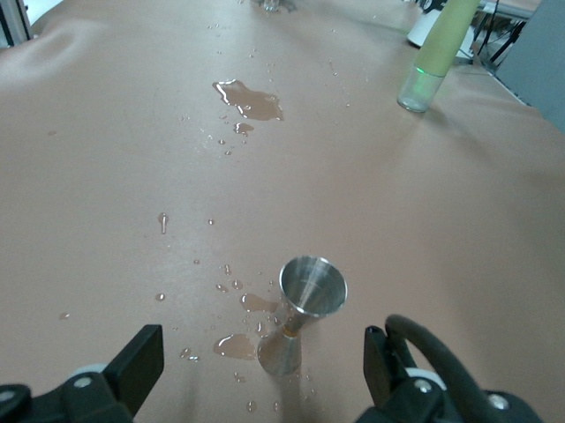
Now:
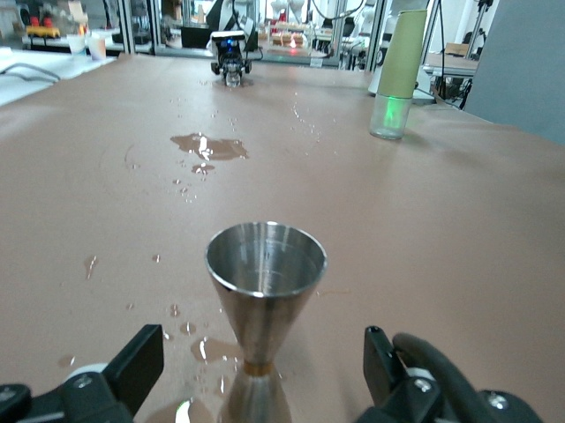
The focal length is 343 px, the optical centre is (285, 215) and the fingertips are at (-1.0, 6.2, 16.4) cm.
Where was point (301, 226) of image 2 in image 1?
[322, 206]
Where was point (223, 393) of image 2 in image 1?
[260, 333]
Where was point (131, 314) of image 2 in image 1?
[198, 268]
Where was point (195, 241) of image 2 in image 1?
[241, 209]
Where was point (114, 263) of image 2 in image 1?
[181, 222]
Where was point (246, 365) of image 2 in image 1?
[284, 328]
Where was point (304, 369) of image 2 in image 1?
[315, 334]
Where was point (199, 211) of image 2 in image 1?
[242, 178]
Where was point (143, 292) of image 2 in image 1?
[205, 251]
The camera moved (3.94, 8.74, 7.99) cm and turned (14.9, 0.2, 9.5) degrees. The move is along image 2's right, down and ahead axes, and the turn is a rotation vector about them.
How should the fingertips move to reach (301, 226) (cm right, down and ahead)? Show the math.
Same point in image 1: (322, 206)
Lens distortion: small
Without the rotation = (322, 206) rotated by (-14.9, -0.2, -9.5) degrees = (327, 290)
Shift in y = 290 - 226 = 64 px
Pixels from centre = 290 - 215 = 75 px
Depth = (focal length * move down - pixels from centre * move ahead) / shift = (343 * 8.74 - 75 * 7.99) / 64 = (2997.82 - 599.25) / 64 = 2398.57 / 64 = 37.5 cm
Right of the camera = (x - centre x) * depth / focal length = (301 - 285) * 37.5 / 343 = 1.7 cm
Down from the camera = (y - centre y) * depth / focal length = (226 - 215) * 37.5 / 343 = 1.2 cm
Offset = (right, down, depth) - fingertips = (1.7, 1.2, 37.5) - (-1.0, 6.2, 16.4) = (2.7, -5.0, 21.1) cm
Between the fingers? no
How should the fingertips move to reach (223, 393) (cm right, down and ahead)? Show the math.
Same point in image 1: (260, 333)
Lens distortion: small
Without the rotation = (260, 333) rotated by (-14.9, -0.2, -9.5) degrees = (286, 448)
Shift in x = 286 - 223 = 63 px
Pixels from centre = 286 - 285 = 1 px
Depth = (focal length * move right - pixels from centre * move ahead) / shift = (343 * 3.94 - 1 * 7.99) / 63 = (1351.42 - 7.99) / 63 = 1343.43 / 63 = 21.3 cm
Right of the camera: about -3.8 cm
Down from the camera: about 11.2 cm
Offset = (right, down, depth) - fingertips = (-3.8, 11.2, 21.3) - (-1.0, 6.2, 16.4) = (-2.8, 5.0, 4.9) cm
Between the fingers? no
